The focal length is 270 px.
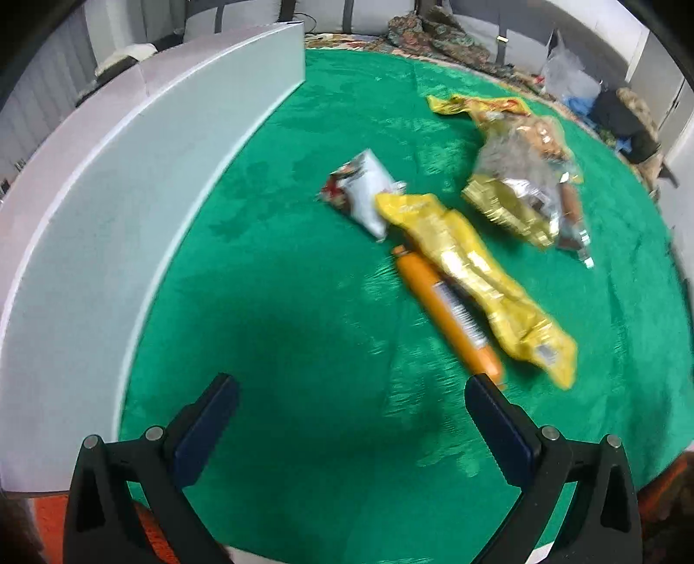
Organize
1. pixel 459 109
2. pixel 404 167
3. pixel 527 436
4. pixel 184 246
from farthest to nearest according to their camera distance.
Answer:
pixel 459 109
pixel 404 167
pixel 184 246
pixel 527 436

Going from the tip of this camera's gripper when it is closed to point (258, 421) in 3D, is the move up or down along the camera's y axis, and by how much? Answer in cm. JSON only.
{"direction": "down", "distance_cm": 3.1}

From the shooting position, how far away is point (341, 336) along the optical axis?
147 millimetres

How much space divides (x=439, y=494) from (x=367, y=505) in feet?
0.132

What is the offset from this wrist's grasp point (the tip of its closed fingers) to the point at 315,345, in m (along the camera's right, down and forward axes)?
(-0.018, -0.009, 0.014)

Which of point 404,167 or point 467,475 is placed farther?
point 404,167

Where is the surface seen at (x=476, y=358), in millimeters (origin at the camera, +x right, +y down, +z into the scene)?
(70, 34, 133)

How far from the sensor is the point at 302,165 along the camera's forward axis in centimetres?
20.4

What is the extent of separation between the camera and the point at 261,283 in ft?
0.517

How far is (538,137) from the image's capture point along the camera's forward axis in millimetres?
199

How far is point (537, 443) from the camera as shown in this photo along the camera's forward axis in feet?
0.187

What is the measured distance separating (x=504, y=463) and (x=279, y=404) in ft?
0.359

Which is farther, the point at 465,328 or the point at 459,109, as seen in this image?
the point at 459,109

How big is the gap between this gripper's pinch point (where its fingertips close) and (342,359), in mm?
12

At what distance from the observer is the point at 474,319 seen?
0.494 feet

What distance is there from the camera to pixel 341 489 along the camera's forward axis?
11.2 centimetres

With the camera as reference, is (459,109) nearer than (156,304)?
No

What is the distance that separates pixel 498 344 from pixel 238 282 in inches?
6.58

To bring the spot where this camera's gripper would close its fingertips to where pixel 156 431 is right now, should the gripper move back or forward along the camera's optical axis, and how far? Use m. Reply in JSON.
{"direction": "back", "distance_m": 0.070}

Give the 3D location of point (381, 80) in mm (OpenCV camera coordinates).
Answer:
(47, -325, 302)

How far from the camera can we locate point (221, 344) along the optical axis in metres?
0.141

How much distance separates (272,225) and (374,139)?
0.137 m

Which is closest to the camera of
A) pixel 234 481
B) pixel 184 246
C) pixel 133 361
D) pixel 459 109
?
pixel 234 481

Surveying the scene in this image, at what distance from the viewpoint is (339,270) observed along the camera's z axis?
16.4 centimetres

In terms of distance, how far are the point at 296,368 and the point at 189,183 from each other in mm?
152

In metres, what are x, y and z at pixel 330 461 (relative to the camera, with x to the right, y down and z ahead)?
(-0.010, 0.084, 0.118)

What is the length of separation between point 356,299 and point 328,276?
0.023 metres
